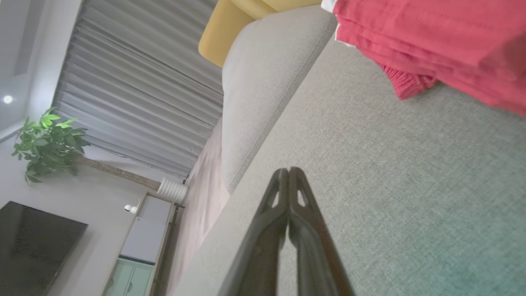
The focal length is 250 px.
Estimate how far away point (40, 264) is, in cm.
194.6
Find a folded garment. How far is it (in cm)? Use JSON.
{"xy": [470, 22], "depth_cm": 10.4}
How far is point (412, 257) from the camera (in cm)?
12.9
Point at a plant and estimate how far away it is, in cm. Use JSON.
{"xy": [49, 144], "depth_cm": 265.4}
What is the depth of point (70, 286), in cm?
202.3
